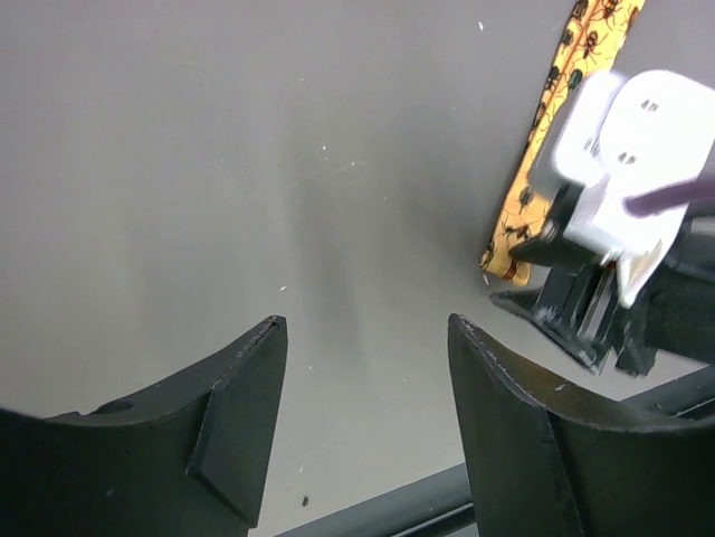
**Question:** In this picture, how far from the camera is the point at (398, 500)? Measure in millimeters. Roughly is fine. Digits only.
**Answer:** 283

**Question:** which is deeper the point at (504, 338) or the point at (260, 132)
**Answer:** point at (504, 338)

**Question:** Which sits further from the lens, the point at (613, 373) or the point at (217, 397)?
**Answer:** point at (613, 373)

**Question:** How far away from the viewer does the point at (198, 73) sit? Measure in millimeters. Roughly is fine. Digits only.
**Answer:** 258

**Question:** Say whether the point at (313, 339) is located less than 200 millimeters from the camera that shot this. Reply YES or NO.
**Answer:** NO

